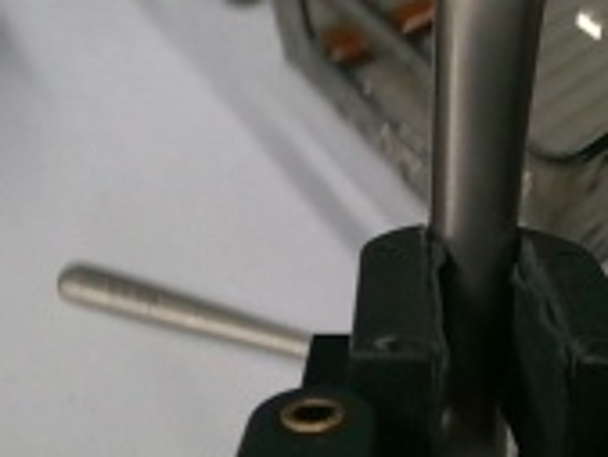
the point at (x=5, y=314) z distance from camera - 271 mm
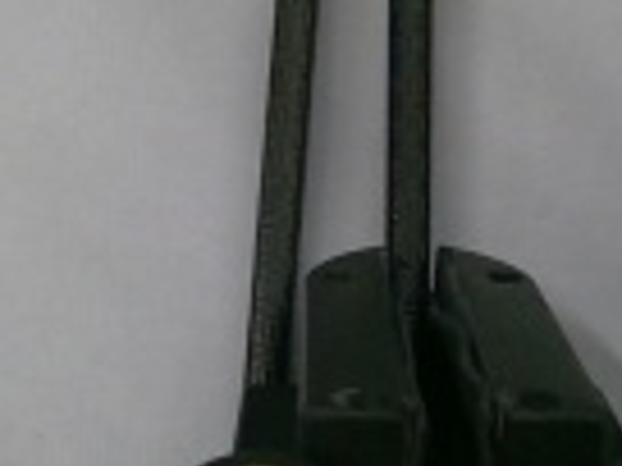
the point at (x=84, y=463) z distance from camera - 105 mm
